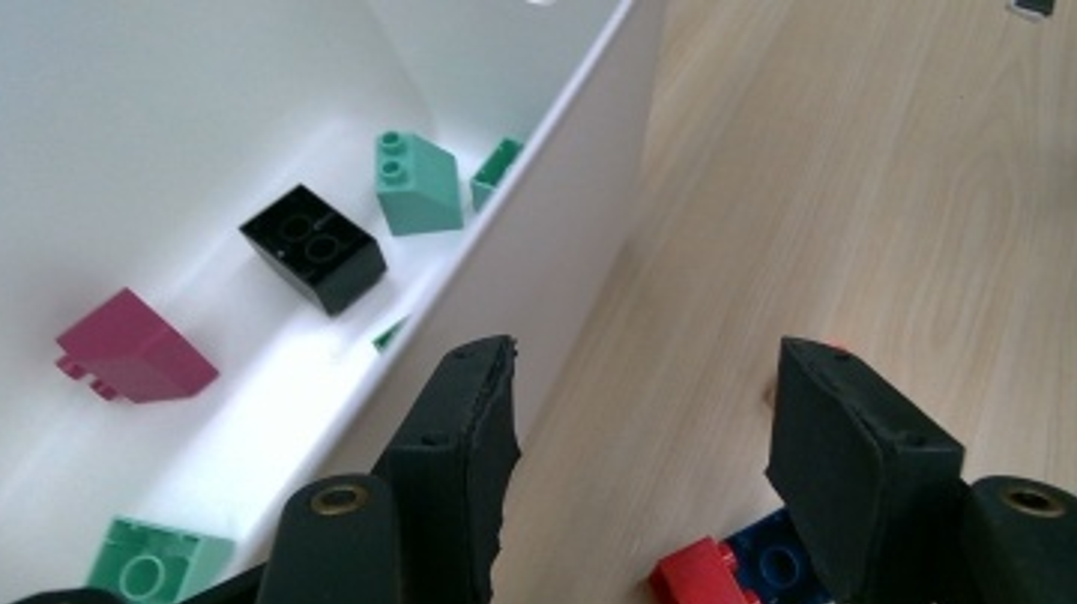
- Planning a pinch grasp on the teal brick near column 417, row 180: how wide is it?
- 0.034 metres
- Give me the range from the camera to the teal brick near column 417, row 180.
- 0.265 metres
